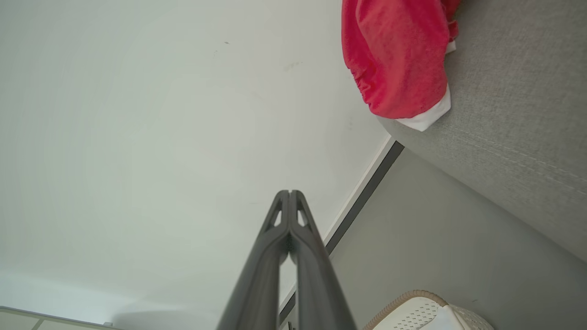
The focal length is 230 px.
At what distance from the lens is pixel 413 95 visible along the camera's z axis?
20.9cm

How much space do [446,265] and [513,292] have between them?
132mm

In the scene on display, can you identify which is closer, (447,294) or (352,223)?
(447,294)

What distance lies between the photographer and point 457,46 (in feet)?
0.672

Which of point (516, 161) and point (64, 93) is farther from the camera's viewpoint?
point (64, 93)

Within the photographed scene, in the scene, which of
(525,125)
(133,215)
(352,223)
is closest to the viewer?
(525,125)

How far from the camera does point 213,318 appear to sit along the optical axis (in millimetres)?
981

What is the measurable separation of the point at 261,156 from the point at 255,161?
2.3 cm

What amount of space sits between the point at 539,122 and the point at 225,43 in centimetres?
58.5

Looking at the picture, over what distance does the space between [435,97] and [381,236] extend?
577mm

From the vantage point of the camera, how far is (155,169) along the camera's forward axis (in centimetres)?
64.6

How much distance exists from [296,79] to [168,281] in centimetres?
86.0

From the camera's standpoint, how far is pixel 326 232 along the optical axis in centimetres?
83.9

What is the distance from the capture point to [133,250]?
2.505 feet

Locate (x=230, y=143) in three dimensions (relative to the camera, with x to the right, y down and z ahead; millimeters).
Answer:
(-181, -113, 639)

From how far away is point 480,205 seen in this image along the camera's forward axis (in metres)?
0.466

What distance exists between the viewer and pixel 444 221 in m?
0.532

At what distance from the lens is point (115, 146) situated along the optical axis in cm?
60.1

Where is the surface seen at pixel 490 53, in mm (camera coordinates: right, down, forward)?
(162, -106, 172)

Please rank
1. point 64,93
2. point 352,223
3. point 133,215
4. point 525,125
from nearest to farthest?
1. point 525,125
2. point 64,93
3. point 133,215
4. point 352,223

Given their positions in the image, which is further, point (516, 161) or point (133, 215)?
point (133, 215)

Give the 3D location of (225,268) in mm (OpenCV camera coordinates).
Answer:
(-262, 333, 859)

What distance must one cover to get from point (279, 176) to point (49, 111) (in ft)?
2.053
